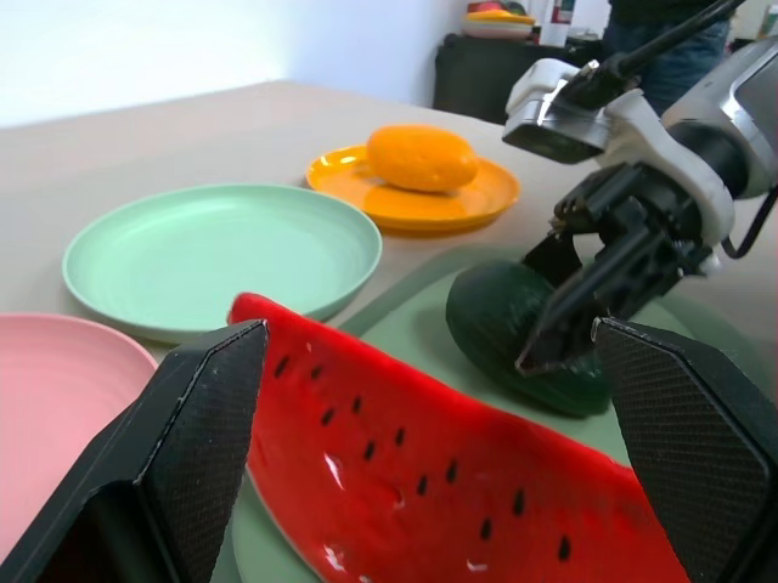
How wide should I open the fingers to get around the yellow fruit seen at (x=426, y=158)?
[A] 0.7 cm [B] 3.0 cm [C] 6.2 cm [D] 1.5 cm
C

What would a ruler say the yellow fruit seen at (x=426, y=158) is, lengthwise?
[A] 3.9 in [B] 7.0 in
A

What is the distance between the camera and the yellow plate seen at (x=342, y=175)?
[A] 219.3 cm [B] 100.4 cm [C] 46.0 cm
C

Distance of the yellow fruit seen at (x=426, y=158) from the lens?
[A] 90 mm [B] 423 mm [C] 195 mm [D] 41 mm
B

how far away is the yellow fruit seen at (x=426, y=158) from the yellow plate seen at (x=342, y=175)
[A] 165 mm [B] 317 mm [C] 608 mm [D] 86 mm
D

